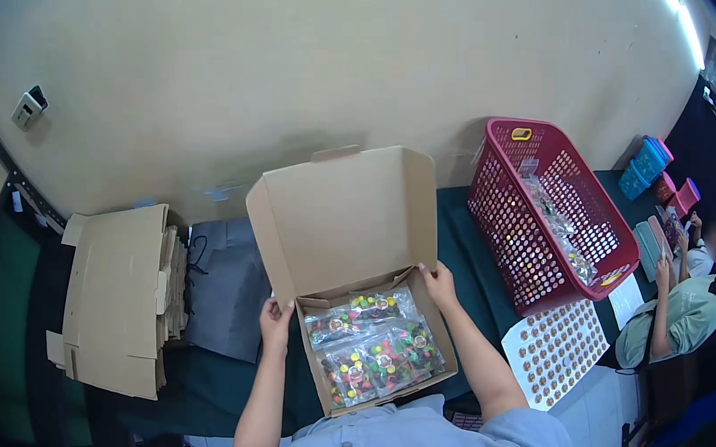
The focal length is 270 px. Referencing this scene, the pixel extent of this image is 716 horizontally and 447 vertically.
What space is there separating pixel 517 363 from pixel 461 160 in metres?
0.644

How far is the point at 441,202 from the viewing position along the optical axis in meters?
0.868

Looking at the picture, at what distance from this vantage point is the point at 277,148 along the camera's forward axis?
68.7 centimetres

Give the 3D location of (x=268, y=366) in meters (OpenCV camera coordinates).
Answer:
(-0.165, 0.270, 0.440)

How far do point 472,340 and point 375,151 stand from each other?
431mm

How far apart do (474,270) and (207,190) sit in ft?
2.686

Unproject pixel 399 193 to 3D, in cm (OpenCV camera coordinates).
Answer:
(9.2, -6.6, 59.4)

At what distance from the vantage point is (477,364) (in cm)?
42.7

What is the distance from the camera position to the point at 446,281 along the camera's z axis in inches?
22.41

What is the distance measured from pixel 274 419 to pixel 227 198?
1.942 feet

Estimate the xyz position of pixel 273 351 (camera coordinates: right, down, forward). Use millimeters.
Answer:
(-160, 245, 460)

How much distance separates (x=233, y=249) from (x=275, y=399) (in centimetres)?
45.8

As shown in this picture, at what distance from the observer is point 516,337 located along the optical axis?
640 millimetres

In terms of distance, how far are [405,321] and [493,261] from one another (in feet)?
1.144

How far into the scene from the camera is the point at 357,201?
58.1cm

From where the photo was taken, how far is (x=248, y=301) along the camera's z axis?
25.69 inches

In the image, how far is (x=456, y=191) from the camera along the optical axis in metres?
0.875

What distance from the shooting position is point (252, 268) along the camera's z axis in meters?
0.709
